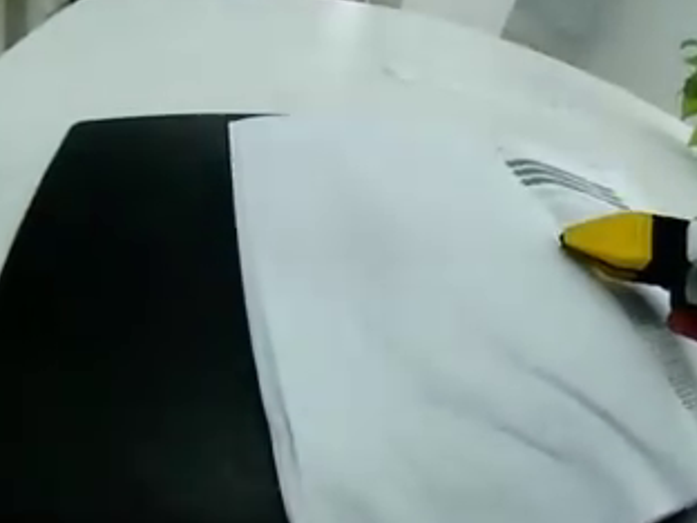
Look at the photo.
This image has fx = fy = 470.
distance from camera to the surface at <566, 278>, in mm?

234

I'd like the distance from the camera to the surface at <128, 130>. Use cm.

27.8

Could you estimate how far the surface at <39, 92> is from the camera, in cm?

32.3

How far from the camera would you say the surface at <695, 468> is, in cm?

15.1

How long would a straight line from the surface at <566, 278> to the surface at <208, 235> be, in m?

0.181

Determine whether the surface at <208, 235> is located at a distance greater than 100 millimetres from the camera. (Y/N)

Y.

